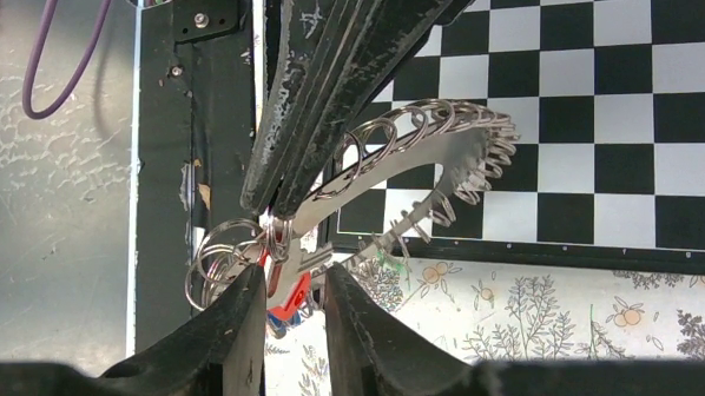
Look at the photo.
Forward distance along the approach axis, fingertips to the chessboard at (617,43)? 0.240 m along the approach axis.
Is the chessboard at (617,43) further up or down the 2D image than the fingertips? The chessboard at (617,43) is further up in the 2D image.
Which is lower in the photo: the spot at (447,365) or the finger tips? The spot at (447,365) is lower in the photo.
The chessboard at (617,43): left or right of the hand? Easy: right.
